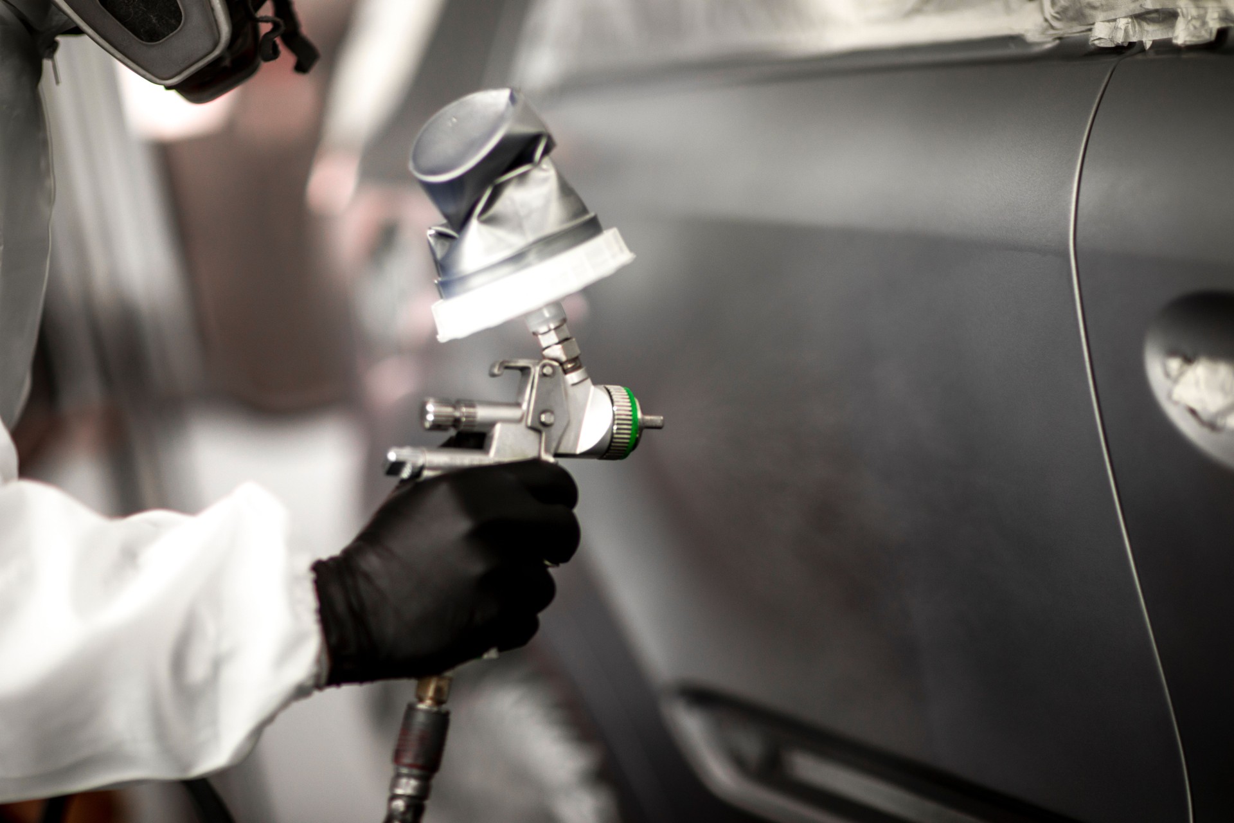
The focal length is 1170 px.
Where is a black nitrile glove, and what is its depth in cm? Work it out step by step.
Pixel: (447, 571)
Opposite edges: (328, 651), (572, 487)
Size in the image = √((572 − 328)² + (651 − 487)²) = 294 px
True size ≈ 13.5 cm
Depth = focal length × true size / size in the image = 1170 × 13.5 / 294 = 53.7 cm
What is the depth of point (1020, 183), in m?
0.568
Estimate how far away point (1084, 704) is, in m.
0.578
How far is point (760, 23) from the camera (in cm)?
70.9
